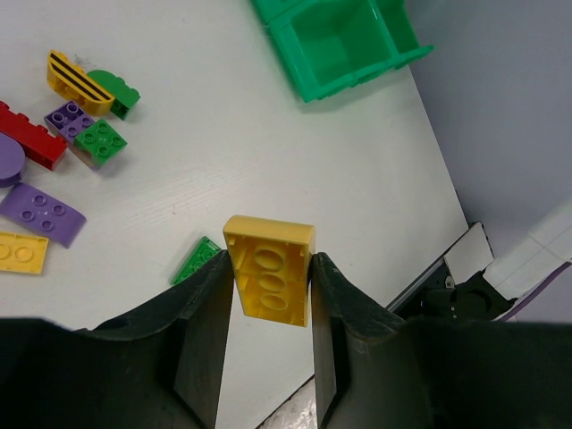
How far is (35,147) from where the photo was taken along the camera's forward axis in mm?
287

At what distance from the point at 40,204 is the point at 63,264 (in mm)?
58

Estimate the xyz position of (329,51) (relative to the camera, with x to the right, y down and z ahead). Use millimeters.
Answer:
(77, -277, 573)

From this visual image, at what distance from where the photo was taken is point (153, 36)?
39.9cm

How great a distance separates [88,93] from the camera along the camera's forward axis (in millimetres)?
323

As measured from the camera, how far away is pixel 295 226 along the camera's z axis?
0.410 feet

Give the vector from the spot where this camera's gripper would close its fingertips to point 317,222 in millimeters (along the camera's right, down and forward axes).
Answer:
(55, -12, 348)

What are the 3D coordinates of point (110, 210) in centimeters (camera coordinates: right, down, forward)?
(-16.9, -0.9, 34.2)

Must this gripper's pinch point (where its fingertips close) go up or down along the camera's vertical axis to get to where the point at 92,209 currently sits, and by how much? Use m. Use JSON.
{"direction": "up", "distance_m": 0.026}

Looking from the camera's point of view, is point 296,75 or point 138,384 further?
point 296,75

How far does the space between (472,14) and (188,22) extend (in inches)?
21.40

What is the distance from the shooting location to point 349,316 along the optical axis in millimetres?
80

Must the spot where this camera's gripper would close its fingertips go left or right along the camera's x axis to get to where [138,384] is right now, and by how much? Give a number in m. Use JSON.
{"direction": "left", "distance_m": 0.018}

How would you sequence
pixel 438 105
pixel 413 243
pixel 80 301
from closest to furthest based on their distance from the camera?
pixel 80 301
pixel 413 243
pixel 438 105

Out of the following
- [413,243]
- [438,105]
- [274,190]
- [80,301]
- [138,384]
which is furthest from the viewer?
[438,105]

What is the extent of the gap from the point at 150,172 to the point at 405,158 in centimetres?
47.0

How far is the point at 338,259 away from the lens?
0.509 meters

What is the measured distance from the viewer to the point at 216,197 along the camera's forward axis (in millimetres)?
412

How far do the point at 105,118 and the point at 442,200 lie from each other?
2.033ft

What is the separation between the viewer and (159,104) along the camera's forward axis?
0.389m

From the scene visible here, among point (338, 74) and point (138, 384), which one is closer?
point (138, 384)

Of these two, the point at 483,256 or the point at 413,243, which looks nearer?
the point at 413,243

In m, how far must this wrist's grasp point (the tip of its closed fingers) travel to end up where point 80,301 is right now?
0.249

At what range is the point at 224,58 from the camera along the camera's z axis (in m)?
0.452

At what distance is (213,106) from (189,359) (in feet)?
1.298

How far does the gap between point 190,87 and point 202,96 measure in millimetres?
17

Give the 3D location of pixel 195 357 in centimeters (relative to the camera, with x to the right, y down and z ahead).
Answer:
(-2.1, 3.3, 8.4)
